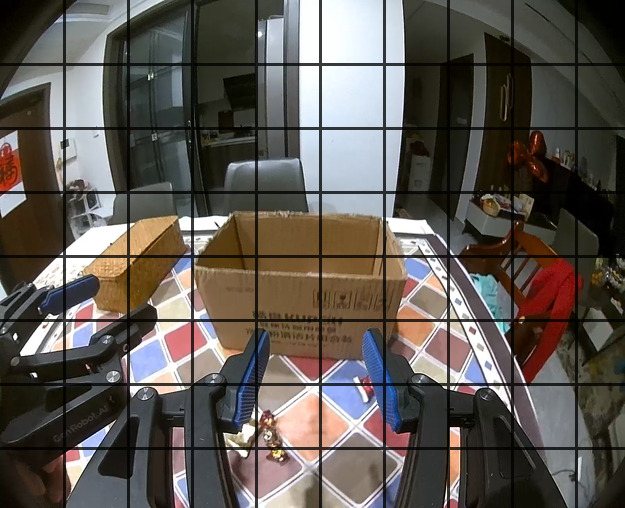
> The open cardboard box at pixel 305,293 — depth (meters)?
Approximately 0.24 m.
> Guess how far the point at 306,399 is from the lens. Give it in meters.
Its depth is about 0.27 m.
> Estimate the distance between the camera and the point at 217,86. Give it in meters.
Roughly 2.60 m from the viewpoint.
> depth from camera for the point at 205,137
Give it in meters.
Roughly 3.12 m from the viewpoint.
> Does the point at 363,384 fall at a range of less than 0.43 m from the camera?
yes
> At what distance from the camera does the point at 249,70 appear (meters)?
2.46 m from the camera.
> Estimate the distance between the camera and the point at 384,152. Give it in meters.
It's 1.27 m away.
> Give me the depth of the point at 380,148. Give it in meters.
Its depth is about 1.25 m.
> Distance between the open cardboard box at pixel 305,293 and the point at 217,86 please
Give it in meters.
3.89 m
